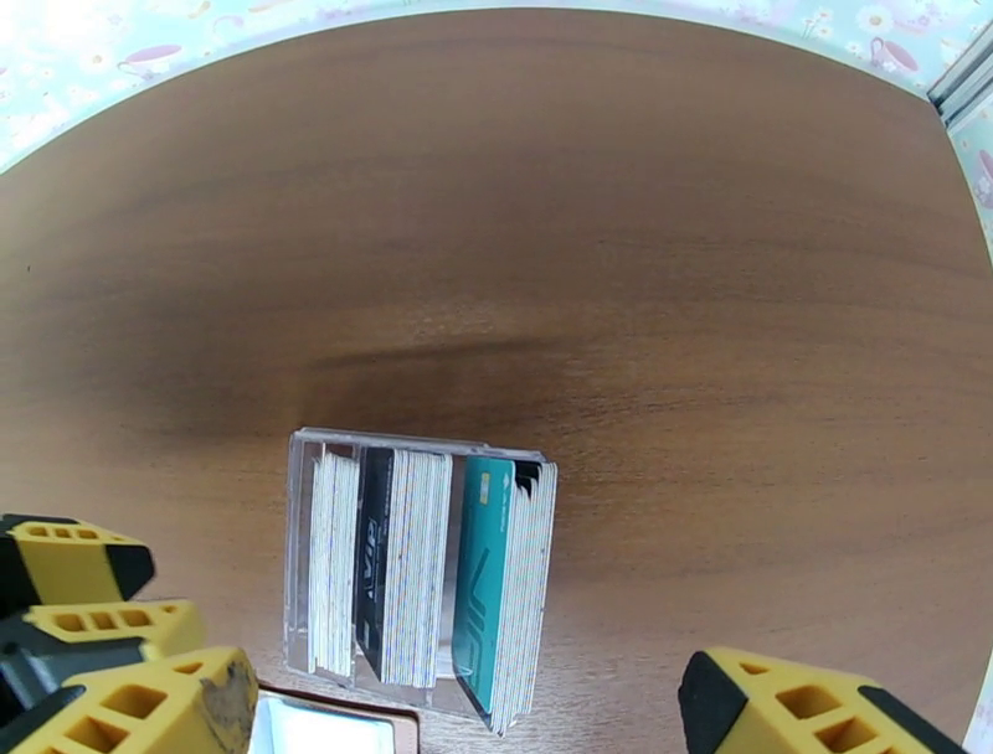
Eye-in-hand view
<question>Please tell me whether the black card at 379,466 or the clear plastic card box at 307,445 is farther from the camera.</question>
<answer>clear plastic card box</answer>
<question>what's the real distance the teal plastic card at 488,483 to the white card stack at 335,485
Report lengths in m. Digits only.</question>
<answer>0.058</answer>
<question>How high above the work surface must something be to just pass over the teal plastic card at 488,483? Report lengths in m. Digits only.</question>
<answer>0.074</answer>
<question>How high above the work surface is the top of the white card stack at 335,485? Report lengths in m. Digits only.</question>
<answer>0.058</answer>
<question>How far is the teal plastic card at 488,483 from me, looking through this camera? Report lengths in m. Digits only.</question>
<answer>0.182</answer>
